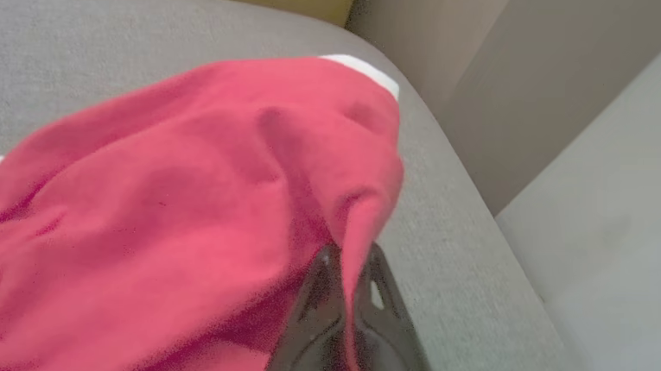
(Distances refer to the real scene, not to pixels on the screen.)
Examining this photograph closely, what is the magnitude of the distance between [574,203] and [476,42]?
0.220 m

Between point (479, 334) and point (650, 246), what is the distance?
286 millimetres

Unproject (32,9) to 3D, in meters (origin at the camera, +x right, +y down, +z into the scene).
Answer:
(-0.171, -0.101, 0.253)

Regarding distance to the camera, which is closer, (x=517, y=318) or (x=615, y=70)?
(x=517, y=318)

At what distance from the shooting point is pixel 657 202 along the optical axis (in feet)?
1.224

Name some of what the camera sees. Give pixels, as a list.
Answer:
- garment (136,238)

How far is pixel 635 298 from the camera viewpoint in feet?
1.276

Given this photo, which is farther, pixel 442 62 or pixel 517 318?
pixel 442 62

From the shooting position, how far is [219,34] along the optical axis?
0.992 ft

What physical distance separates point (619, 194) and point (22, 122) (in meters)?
0.471

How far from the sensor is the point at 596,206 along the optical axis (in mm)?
425

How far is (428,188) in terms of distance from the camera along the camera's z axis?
0.260 m

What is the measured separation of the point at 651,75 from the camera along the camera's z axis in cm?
36.9

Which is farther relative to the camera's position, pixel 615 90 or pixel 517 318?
pixel 615 90

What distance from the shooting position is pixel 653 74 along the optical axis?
1.205 ft

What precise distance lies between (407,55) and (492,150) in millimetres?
131

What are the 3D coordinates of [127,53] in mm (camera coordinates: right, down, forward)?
(-116, -75, 253)

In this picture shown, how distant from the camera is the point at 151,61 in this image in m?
0.254
